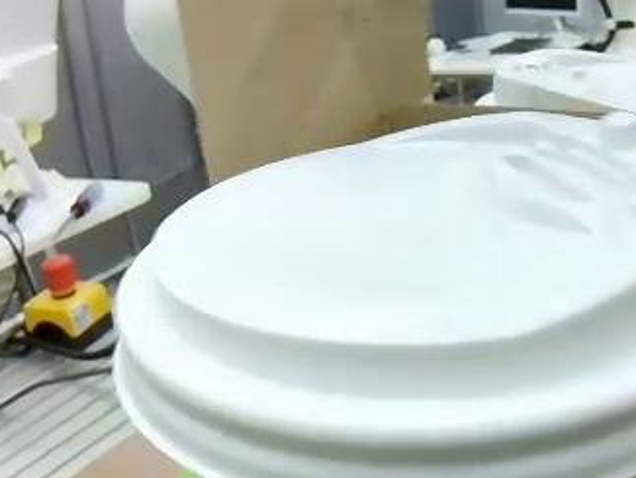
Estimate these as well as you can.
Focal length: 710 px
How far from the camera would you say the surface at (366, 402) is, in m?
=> It's about 0.064 meters away.
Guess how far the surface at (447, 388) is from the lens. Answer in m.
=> 0.062 meters.
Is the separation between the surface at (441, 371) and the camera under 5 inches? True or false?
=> true
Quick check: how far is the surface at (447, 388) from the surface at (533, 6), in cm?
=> They're about 302.6 centimeters apart.
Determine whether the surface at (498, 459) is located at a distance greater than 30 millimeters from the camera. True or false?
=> true
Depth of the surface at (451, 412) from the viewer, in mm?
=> Looks like 61 millimeters.
